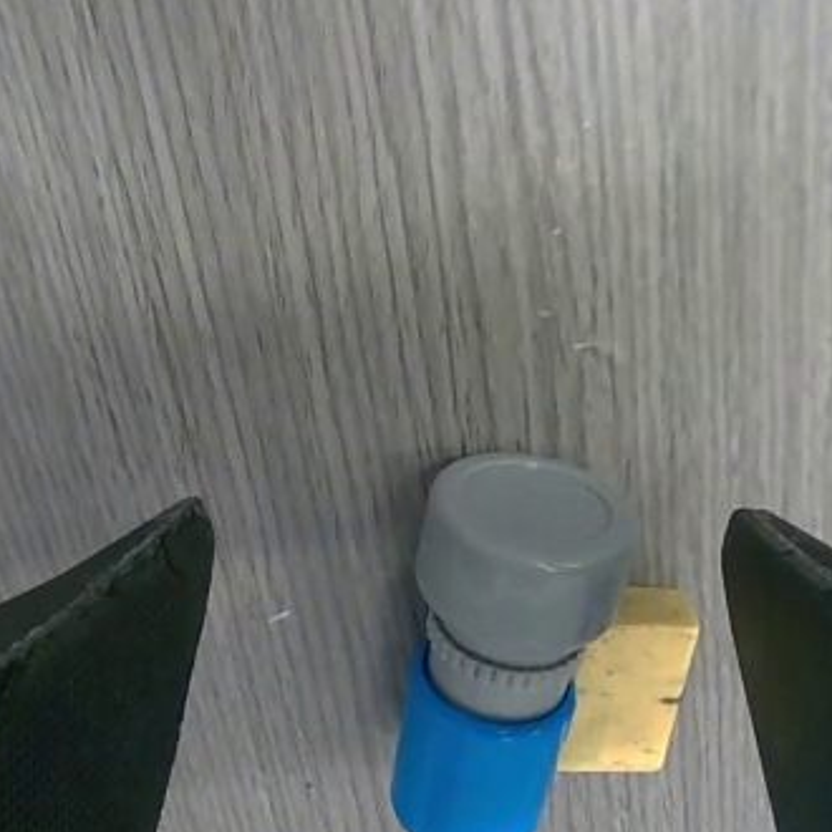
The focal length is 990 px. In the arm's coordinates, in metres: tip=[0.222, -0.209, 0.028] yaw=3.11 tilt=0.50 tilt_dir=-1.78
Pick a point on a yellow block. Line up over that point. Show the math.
Yellow block: pixel (634, 669)
Where the gripper would land: (476, 525)
Gap right in the picture ~ 0.027 m
Gap up in the picture ~ -0.033 m
Picture right, in the arm's axes = (cos(yaw), sin(yaw)) = (cos(3.11), sin(3.11)) = (-1.000, 0.032)
Picture up, in the arm's axes = (-sin(yaw), cos(yaw)) = (-0.032, -1.000)
Move = gap right * picture right + gap up * picture up = 0.027 * (-1.000, 0.032) + (-0.033) * (-0.032, -1.000) = (-0.026, 0.034) m
Goal = tip + move = (0.222, -0.209) + (-0.026, 0.034) = (0.196, -0.175) m
Length of the move = sqrt((-0.026)**2 + 0.034**2) = 0.043 m
Lined up to begin with (within 0.02 m)? 0.043 >= 0.02, so no
